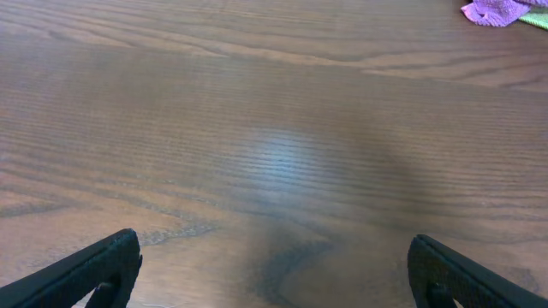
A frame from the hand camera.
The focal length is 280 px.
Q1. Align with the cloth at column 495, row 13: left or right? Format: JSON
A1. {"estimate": "right"}

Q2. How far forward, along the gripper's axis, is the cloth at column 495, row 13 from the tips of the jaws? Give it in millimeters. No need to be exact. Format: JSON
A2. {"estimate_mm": 302}

